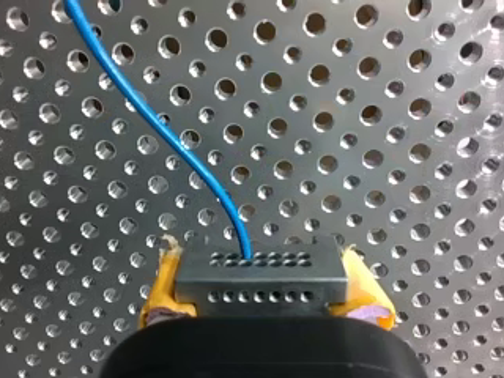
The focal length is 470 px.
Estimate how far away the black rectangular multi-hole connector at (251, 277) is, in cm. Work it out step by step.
Actual size ≈ 4.1 cm
Edge pixels: (176, 279), (343, 275)
Size in pixels = √((343 − 176)² + (279 − 275)²) = 167 px
Distance from the camera = focal length × actual size ÷ size in pixels = 470 × 4.1 ÷ 167 = 11.5 cm
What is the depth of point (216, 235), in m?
0.24
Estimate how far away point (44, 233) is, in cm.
24.2
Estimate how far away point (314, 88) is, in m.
0.20
